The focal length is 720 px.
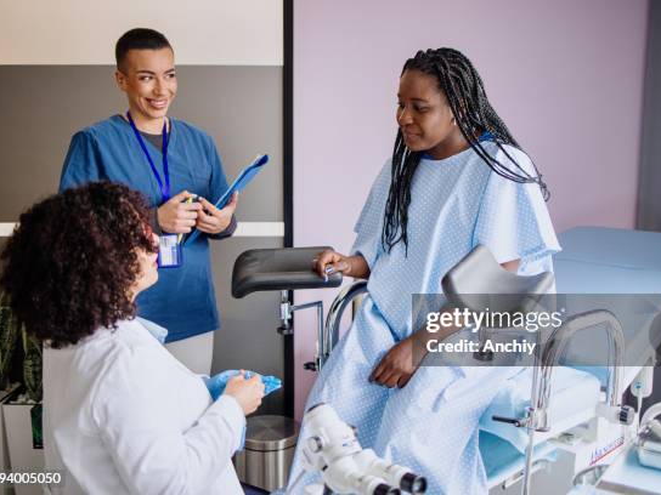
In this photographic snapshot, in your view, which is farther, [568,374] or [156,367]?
[568,374]

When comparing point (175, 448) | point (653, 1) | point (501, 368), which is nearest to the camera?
point (175, 448)

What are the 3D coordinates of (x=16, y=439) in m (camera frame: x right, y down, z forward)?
(-1.10, 0.68, 2.54)

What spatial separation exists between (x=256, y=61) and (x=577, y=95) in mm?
1213

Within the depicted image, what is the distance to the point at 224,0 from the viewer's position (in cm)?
267

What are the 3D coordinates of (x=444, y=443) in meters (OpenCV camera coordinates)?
(0.24, 0.42, 1.52)

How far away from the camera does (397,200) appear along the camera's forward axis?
5.92 feet

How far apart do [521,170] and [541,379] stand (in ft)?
1.87

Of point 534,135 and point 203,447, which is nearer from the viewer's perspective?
point 203,447

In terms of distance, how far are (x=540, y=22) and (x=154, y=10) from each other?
1.43 meters

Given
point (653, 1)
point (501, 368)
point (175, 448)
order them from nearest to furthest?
point (175, 448) < point (501, 368) < point (653, 1)

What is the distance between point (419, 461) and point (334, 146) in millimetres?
1544

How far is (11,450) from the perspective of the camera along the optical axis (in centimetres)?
255

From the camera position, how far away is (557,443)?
1755 millimetres

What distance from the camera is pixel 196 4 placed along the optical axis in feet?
8.78

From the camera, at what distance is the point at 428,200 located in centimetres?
174

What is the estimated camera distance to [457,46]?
2698mm

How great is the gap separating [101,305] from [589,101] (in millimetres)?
2164

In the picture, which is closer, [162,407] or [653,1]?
[162,407]

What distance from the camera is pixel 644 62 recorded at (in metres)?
2.65

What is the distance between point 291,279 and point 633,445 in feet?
2.79

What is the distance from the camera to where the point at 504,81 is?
2.71 m

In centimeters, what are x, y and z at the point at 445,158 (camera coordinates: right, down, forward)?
(28, -22, 176)
